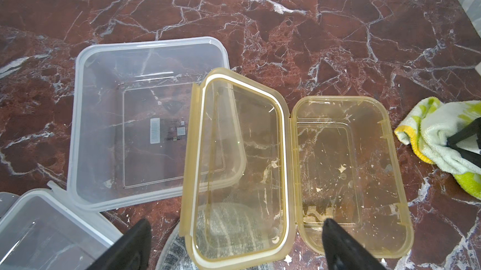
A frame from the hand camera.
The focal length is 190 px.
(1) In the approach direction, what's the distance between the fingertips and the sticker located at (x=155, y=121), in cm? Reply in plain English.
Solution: The remaining forward travel before the fingers are even with the sticker located at (x=155, y=121) is 18.2 centimetres.
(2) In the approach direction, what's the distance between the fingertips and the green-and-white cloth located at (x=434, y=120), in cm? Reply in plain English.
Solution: The remaining forward travel before the fingers are even with the green-and-white cloth located at (x=434, y=120) is 19.3 centimetres.
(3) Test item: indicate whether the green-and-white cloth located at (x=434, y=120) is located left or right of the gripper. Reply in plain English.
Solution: To reach the green-and-white cloth located at (x=434, y=120), the hand has to go right.
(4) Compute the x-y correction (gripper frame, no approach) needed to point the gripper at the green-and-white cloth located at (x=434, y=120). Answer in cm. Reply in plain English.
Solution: The sideways and vertical offset from the gripper's axis to the green-and-white cloth located at (x=434, y=120) is 30.0 centimetres to the right and 3.5 centimetres down.
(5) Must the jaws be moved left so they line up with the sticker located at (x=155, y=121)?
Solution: Yep
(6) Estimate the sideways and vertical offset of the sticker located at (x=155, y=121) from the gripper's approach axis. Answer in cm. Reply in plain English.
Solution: The sideways and vertical offset from the gripper's axis to the sticker located at (x=155, y=121) is 12.1 centimetres to the left and 3.1 centimetres down.
